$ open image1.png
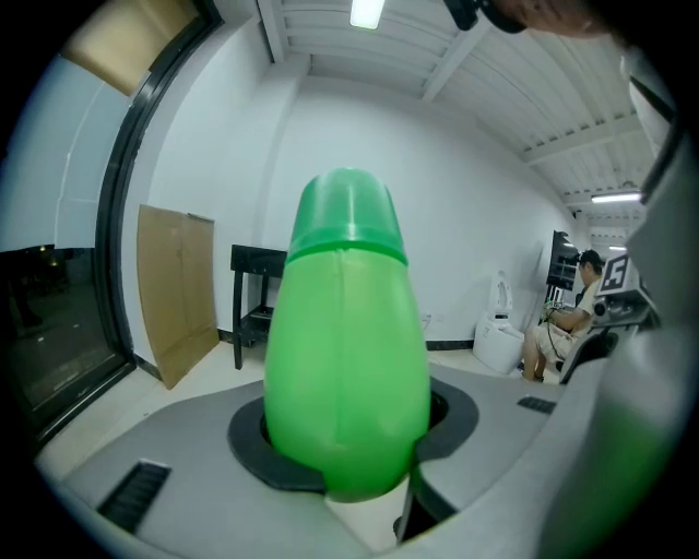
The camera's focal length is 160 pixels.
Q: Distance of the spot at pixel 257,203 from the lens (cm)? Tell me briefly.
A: Roughly 104.1 centimetres from the viewpoint.
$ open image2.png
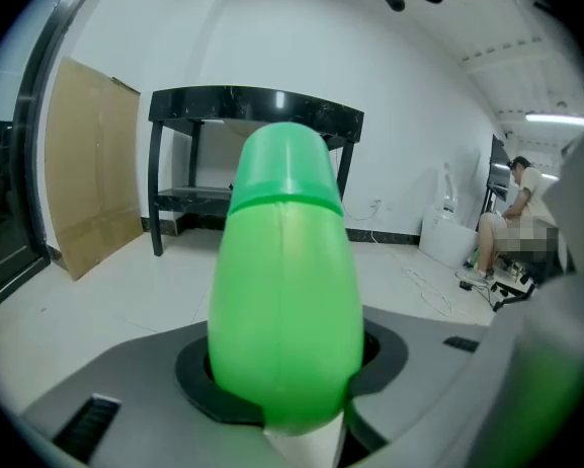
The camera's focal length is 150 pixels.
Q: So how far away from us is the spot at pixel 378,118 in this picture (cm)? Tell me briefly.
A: Maybe 97.2 centimetres.
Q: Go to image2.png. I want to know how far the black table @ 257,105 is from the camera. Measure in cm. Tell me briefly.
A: Somewhere near 49.0 centimetres.
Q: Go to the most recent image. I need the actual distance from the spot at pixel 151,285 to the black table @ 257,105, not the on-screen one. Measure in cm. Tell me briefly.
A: About 88.1 centimetres, straight-line.
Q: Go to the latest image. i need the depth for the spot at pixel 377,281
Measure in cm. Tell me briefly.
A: Around 83.9 centimetres.
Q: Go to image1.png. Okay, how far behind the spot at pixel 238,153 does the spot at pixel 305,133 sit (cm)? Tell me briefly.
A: I'd say 21.3 centimetres.
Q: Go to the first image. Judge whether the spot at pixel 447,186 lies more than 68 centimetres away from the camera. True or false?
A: true
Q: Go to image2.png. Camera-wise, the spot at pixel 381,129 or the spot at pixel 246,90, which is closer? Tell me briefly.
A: The spot at pixel 246,90 is the nearer one.
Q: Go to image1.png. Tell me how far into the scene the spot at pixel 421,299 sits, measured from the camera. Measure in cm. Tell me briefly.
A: 149.5 centimetres.
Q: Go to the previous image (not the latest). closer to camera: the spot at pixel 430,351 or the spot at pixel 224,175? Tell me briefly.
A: The closer one is the spot at pixel 224,175.
